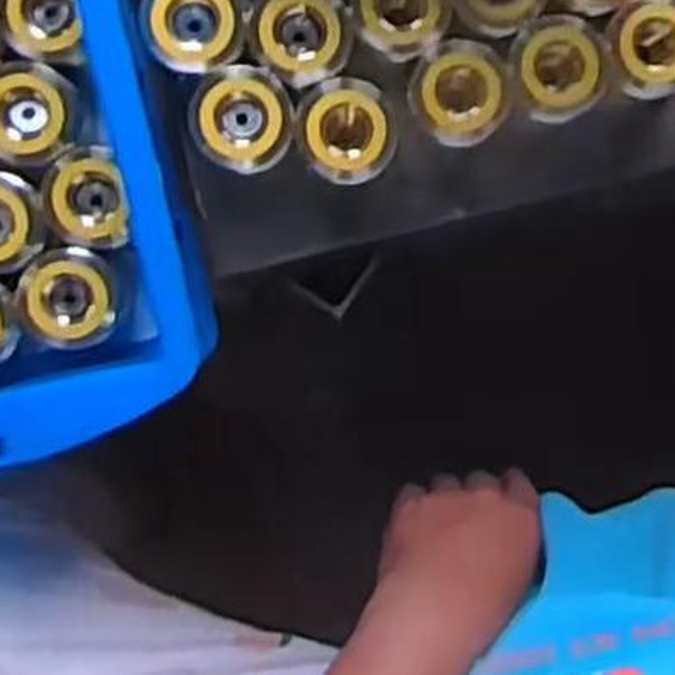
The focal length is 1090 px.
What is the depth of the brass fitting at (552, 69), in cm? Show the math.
Edge pixels: (558, 14), (558, 123)
True size ≈ 4.5 cm
Size in pixels = 123 - 14 = 109 px
Distance = focal length * true size / size in pixels = 1090 * 4.5 / 109 = 45.0 cm
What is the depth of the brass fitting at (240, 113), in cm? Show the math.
Edge pixels: (240, 65), (240, 174)
True size ≈ 4.5 cm
Size in pixels = 174 - 65 = 109 px
Distance = focal length * true size / size in pixels = 1090 * 4.5 / 109 = 45.0 cm
